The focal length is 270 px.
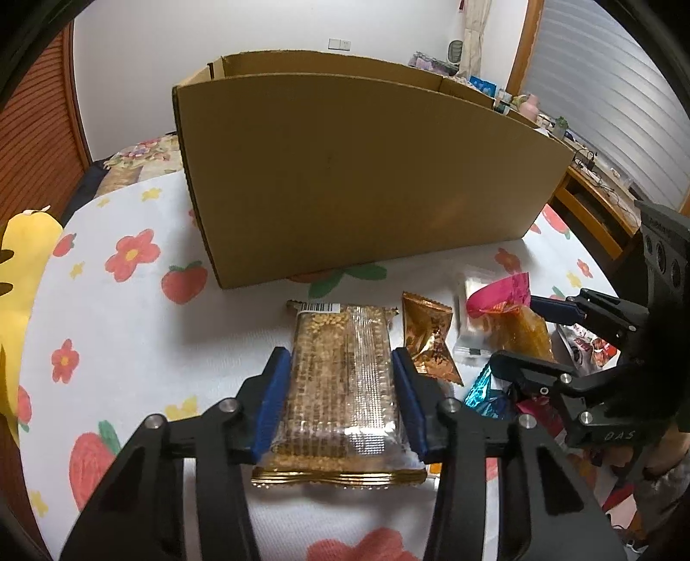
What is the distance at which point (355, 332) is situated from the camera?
0.397 feet

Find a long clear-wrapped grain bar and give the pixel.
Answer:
(341, 367)

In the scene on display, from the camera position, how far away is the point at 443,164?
0.129m

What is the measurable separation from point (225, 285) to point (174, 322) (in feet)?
0.132

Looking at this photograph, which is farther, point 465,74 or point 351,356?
point 465,74

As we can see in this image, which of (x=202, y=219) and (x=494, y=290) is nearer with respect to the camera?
(x=202, y=219)

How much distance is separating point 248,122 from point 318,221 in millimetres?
66

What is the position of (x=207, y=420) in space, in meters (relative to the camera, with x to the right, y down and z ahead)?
(-0.040, 0.040, 0.064)

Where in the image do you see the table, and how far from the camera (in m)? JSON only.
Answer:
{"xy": [130, 345], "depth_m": 0.119}

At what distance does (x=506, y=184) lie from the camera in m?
0.159

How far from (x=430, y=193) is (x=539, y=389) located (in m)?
0.128

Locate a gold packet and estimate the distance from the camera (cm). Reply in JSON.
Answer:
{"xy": [429, 341], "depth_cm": 13.4}

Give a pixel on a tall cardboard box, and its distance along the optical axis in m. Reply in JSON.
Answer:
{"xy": [367, 181], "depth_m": 0.125}

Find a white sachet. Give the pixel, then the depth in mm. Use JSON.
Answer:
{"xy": [470, 319], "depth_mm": 155}

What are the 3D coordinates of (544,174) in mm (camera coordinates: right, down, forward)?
(173, -95, 164)

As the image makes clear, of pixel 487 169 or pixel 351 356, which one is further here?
pixel 487 169

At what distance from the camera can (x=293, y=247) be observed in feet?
0.480

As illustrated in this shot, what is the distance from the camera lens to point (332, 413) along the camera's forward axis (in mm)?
89

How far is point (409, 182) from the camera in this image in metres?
0.133

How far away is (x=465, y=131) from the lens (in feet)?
0.366

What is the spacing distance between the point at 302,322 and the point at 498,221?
0.618 ft

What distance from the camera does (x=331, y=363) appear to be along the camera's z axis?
0.107m
